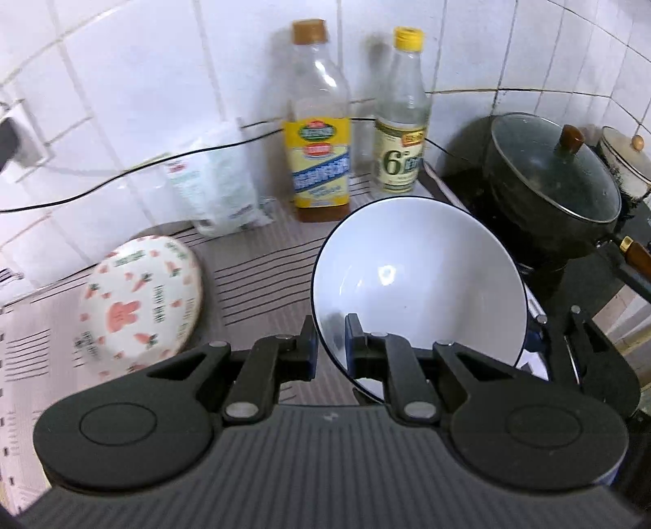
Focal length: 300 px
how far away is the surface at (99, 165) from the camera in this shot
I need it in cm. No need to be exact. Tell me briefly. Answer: The surface at (99, 165) is at a depth of 29 cm.
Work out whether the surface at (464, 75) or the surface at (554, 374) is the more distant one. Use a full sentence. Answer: Comparing the surface at (554, 374) and the surface at (464, 75), the more distant object is the surface at (464, 75).
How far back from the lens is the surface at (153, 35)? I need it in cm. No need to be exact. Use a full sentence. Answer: From the lens, the surface at (153, 35) is about 21 cm away.
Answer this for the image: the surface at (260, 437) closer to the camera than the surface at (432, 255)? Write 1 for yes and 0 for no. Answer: 1
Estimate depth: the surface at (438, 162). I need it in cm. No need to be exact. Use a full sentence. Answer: Along the camera's viewing axis, the surface at (438, 162) is 53 cm out.
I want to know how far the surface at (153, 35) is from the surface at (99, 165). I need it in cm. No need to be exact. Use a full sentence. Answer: The vector from the surface at (153, 35) to the surface at (99, 165) has a length of 18 cm.
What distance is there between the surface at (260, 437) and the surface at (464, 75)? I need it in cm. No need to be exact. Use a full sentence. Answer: The surface at (464, 75) lies at a distance from the surface at (260, 437) of about 52 cm.
